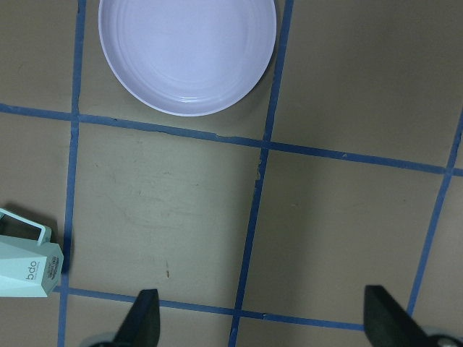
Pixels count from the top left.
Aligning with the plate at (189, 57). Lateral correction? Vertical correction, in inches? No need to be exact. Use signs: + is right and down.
[-3, -7]
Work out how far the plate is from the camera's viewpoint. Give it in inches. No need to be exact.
16
